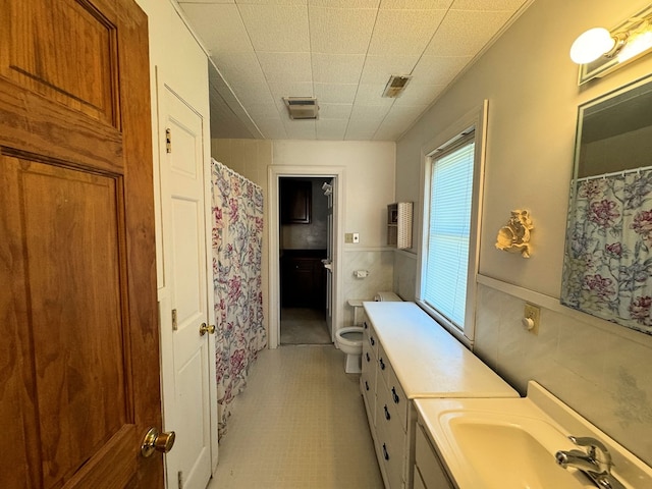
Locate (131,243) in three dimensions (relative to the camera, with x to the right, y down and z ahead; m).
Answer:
(-0.47, 0.00, 0.72)

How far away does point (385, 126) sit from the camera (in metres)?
2.74

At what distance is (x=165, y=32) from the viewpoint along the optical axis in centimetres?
116

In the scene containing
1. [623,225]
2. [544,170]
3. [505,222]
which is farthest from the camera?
[505,222]

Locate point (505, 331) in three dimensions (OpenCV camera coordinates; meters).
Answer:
(0.83, 0.40, 1.35)

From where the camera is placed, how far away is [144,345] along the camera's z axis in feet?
2.54

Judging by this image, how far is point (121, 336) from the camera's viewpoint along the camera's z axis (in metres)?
0.69

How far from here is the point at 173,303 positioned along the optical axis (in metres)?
1.24

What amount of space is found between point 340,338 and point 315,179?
3.04 metres

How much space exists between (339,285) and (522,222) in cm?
226

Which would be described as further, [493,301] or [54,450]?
[493,301]

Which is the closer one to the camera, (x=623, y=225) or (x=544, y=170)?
(x=623, y=225)

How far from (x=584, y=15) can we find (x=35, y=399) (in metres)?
1.75

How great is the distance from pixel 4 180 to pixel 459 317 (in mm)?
1997

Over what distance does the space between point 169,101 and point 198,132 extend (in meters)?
0.28

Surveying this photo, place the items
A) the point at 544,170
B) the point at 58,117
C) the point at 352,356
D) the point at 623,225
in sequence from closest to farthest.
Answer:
the point at 58,117 → the point at 623,225 → the point at 544,170 → the point at 352,356

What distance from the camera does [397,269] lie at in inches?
125

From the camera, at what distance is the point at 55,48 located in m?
0.53

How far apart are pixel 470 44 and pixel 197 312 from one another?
1936 millimetres

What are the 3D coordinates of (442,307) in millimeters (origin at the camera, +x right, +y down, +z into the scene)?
(827, 444, 2082)

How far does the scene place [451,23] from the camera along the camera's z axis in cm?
133

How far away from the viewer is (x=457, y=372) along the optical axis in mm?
1354

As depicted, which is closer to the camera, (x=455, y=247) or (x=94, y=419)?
(x=94, y=419)
